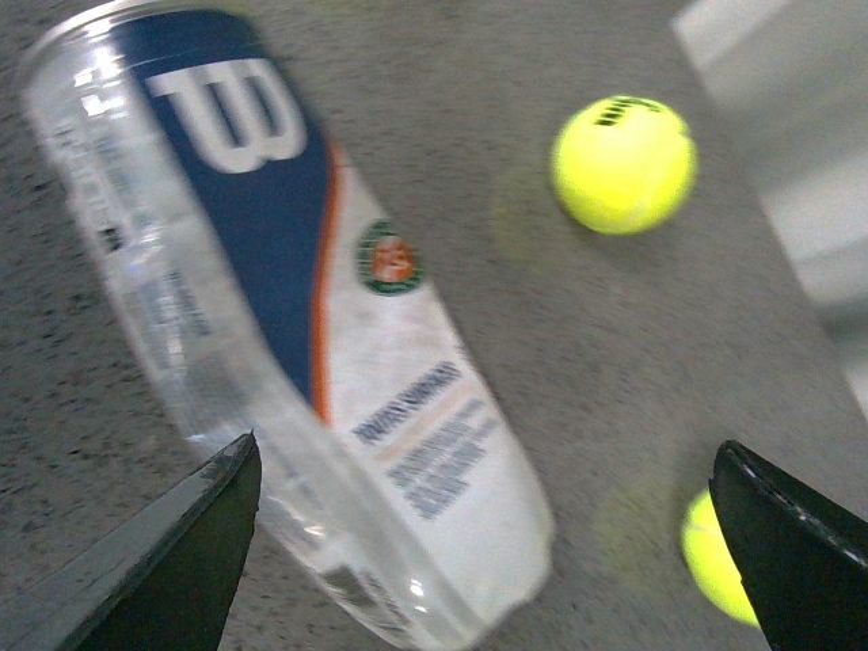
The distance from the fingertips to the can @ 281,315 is 91 mm.
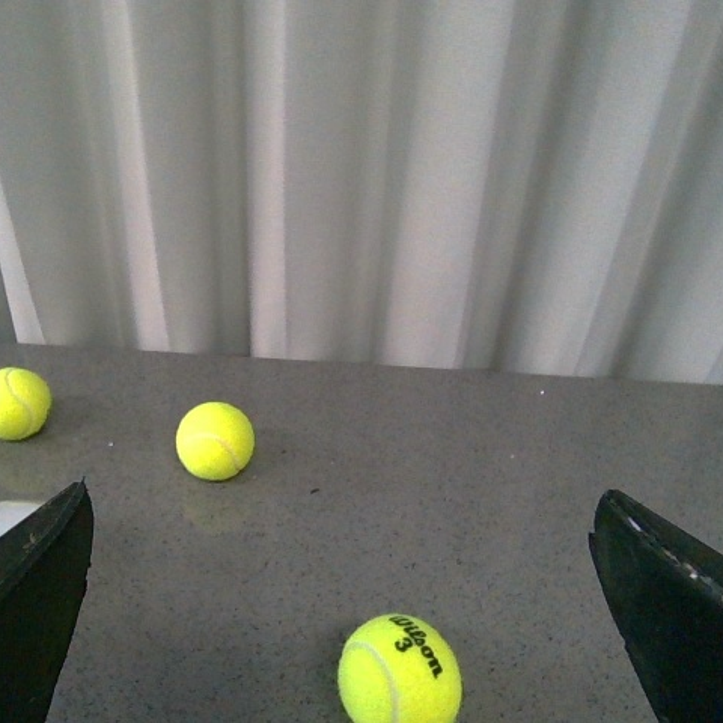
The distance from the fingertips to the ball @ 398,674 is 257 mm.
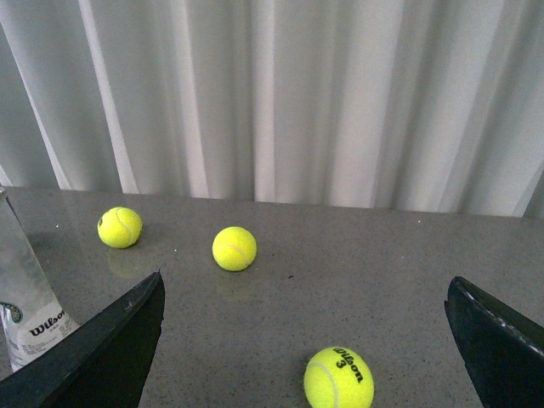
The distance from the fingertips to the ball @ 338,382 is 255 mm.
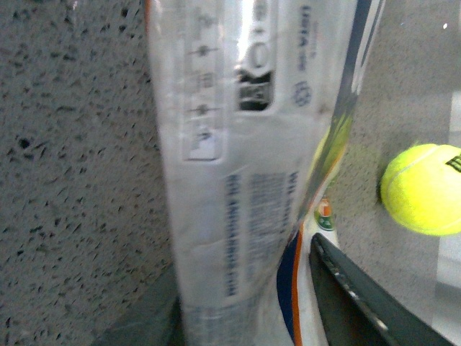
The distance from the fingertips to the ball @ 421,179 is 149 mm.
